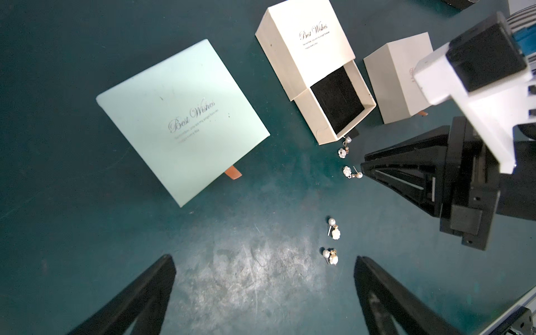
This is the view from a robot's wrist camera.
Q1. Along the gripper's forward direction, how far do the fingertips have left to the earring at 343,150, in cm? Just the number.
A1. 15.3

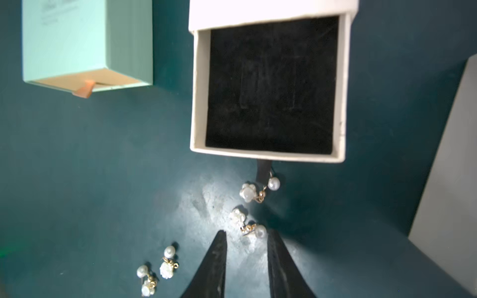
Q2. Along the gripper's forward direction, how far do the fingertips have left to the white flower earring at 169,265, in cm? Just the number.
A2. 1.8

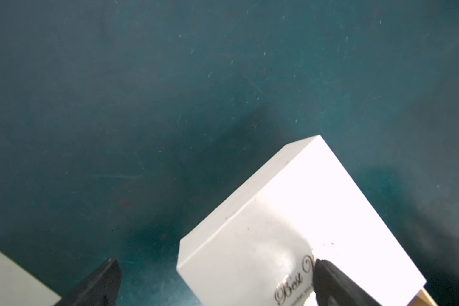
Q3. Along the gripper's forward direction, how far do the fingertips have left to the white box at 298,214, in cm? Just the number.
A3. 0.9

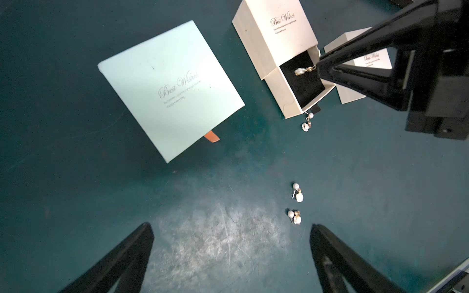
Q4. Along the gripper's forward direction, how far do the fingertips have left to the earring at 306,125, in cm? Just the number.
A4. 15.7

